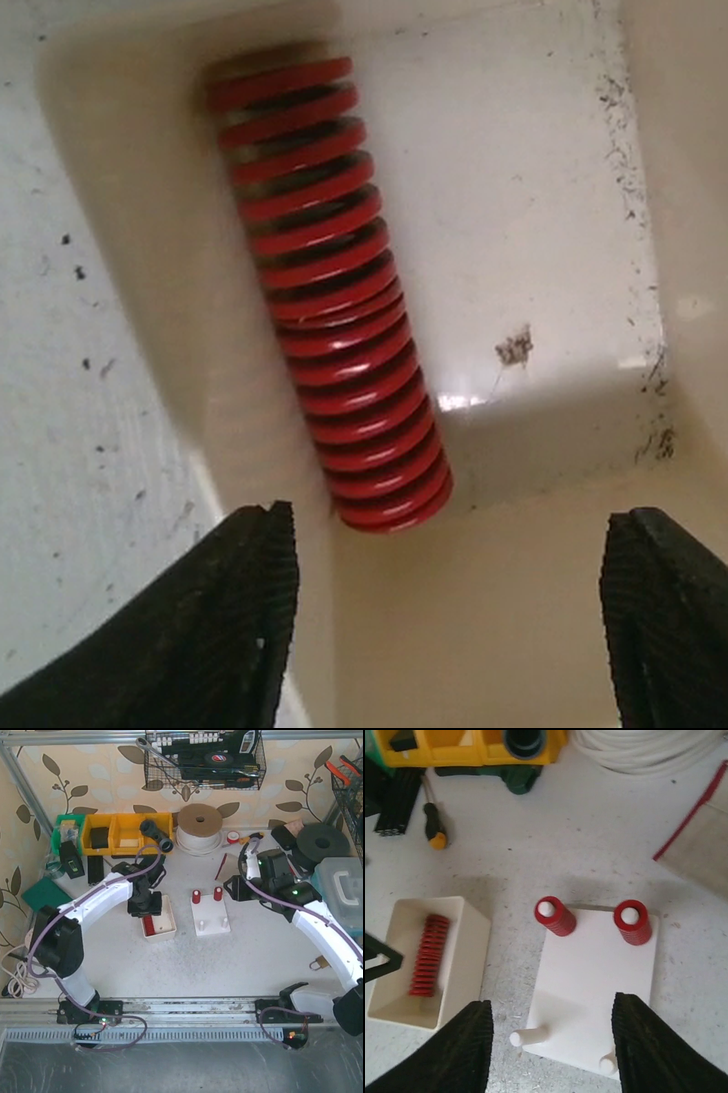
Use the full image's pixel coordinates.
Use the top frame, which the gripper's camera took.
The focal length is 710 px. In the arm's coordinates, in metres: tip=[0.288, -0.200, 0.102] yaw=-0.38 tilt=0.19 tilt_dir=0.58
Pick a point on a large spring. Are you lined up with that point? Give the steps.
Large spring: at (329, 290)
Where the gripper would land: (424, 355)
Gap right in the picture ≈ -0.021 m
Gap up in the picture ≈ 0.020 m
Picture right, in the arm's axes = (cos(yaw), sin(yaw)) = (cos(-0.38), sin(-0.38)) = (0.929, -0.371)
Picture up, in the arm's axes = (-sin(yaw), cos(yaw)) = (0.371, 0.929)
Move = gap right * picture right + gap up * picture up = -0.021 * (0.929, -0.371) + 0.020 * (0.371, 0.929) = (-0.012, 0.026) m
Goal = tip + move = (0.288, -0.200) + (-0.012, 0.026) = (0.276, -0.174) m
Distance to move = sqrt((-0.012)^2 + 0.026^2) = 0.029 m
Lined up (within 0.02 m)? 0.029 >= 0.02, so no
